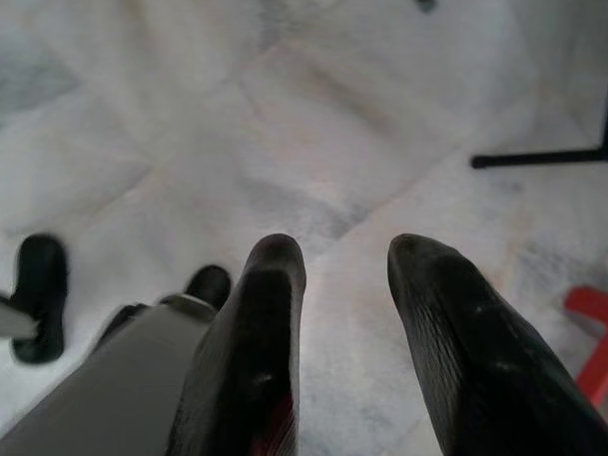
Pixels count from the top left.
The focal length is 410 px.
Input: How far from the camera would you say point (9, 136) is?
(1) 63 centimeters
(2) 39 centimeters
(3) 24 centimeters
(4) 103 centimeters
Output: (1) 63 centimeters
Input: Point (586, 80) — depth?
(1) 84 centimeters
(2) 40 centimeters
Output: (1) 84 centimeters
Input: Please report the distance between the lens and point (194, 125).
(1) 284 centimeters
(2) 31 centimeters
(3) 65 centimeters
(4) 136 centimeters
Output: (3) 65 centimeters
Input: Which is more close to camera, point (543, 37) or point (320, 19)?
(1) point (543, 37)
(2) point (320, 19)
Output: (2) point (320, 19)
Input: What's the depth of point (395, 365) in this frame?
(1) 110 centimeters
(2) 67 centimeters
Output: (2) 67 centimeters
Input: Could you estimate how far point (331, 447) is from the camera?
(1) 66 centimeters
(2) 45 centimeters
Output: (1) 66 centimeters
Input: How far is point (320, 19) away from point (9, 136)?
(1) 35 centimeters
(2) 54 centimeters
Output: (2) 54 centimeters
